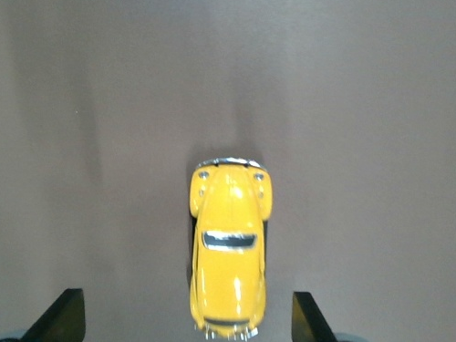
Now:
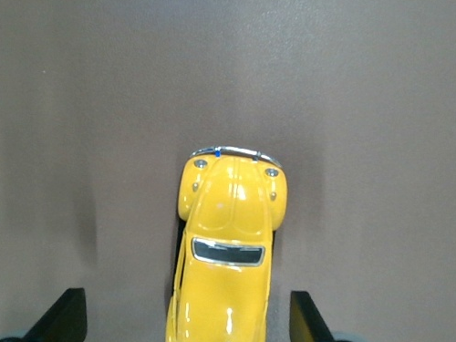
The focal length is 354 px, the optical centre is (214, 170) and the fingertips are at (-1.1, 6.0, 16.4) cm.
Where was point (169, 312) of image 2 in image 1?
[191, 287]
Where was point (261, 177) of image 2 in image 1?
[251, 181]
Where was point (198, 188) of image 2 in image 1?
[203, 194]
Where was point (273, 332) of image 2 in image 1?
[273, 297]
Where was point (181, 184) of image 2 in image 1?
[191, 191]
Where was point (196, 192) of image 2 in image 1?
[202, 197]
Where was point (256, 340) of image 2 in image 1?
[258, 302]
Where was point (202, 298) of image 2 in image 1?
[214, 276]
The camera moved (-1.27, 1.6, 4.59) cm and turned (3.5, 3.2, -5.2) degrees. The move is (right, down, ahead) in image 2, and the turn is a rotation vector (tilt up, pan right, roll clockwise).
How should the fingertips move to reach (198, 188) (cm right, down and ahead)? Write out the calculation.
In image 1: (203, 194)
Lens distortion: small
Corrected for the turn = (203, 194) rotated by (-3.5, -3.2, 5.2) degrees = (180, 214)
Shift in y = 214 - 188 = 26 px
Pixels from centre = 214 - 170 = 44 px
Depth = (focal length * move down - pixels from centre * move ahead) / shift = (354 * 1.6 - 44 * 4.59) / 26 = (566.4 - 201.96) / 26 = 364.44 / 26 = 14.0 cm
Right of the camera = (x - centre x) * depth / focal length = (198 - 214) * 14.0 / 354 = -0.6 cm
Down from the camera = (y - centre y) * depth / focal length = (188 - 170) * 14.0 / 354 = 0.7 cm
Offset = (right, down, depth) - fingertips = (-0.6, 0.7, 14.0) - (-1.1, 6.0, 16.4) = (0.5, -5.3, -2.4) cm
Would closing now pinch that exact spot? no
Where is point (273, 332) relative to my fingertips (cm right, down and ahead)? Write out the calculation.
In image 1: (273, 297)
Lens distortion: small
Corrected for the turn = (273, 297) rotated by (-3.5, -3.2, 5.2) degrees = (241, 325)
Shift in x = 241 - 273 = -32 px
Pixels from centre = 241 - 214 = 27 px
Depth = (focal length * move right - pixels from centre * move ahead) / shift = (354 * (-1.27) - 27 * 4.59) / (-32) = (-449.58 - 123.93) / (-32) = -573.51 / (-32) = 17.9 cm
Right of the camera = (x - centre x) * depth / focal length = (273 - 214) * 17.9 / 354 = 3.0 cm
Down from the camera = (y - centre y) * depth / focal length = (332 - 170) * 17.9 / 354 = 8.2 cm
Offset = (right, down, depth) - fingertips = (3.0, 8.2, 17.9) - (-1.1, 6.0, 16.4) = (4.1, 2.2, 1.5) cm
Would closing now pinch that exact spot? no
